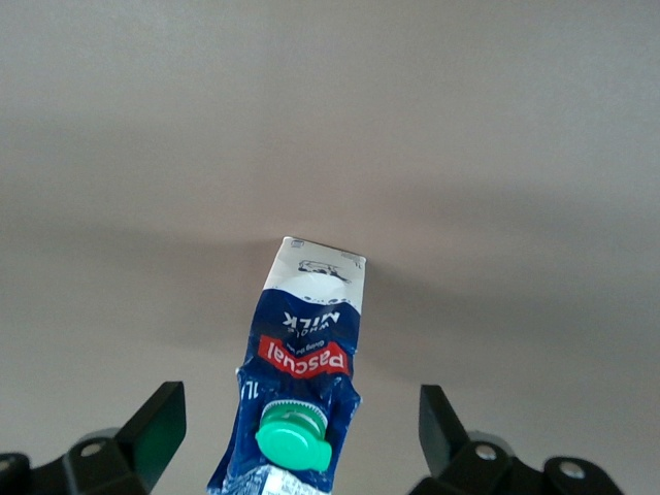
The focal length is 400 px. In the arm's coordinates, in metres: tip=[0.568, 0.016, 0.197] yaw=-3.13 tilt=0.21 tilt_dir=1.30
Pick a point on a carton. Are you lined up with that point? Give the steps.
Carton: pixel (305, 340)
Spot straight below the gripper: (324, 284)
Offset right in the image ≈ -0.006 m
Offset up in the image ≈ -0.009 m
Image right, in the arm's axes = (cos(yaw), sin(yaw)) = (cos(-3.13), sin(-3.13)) = (-1.000, -0.012)
Image up, in the arm's axes = (-sin(yaw), cos(yaw)) = (0.012, -1.000)
Move = offset right × image right + offset up × image up = -0.006 × (-1.000, -0.012) + (-0.009) × (0.012, -1.000) = (0.006, 0.009) m
New position = tip + move = (0.568, 0.016) + (0.006, 0.009) = (0.574, 0.025) m
Distance to move = √(0.006² + 0.009²) = 0.011 m
Lined up (within 0.02 m)? 0.011 < 0.02, so yes
